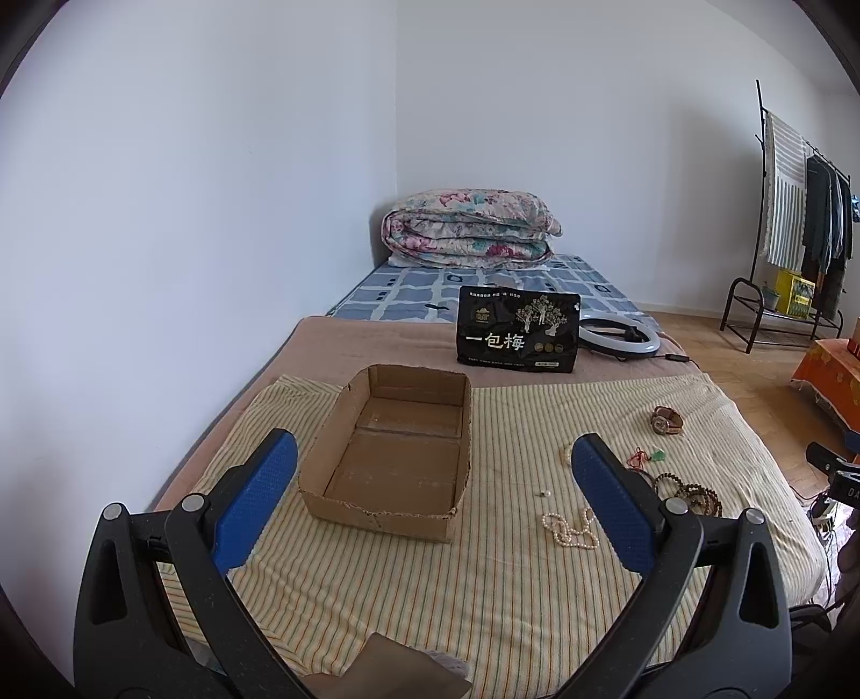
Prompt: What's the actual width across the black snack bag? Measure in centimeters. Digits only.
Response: 15.1

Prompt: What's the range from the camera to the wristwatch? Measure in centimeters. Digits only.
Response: 44.7

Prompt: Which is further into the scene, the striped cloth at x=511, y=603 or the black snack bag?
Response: black snack bag

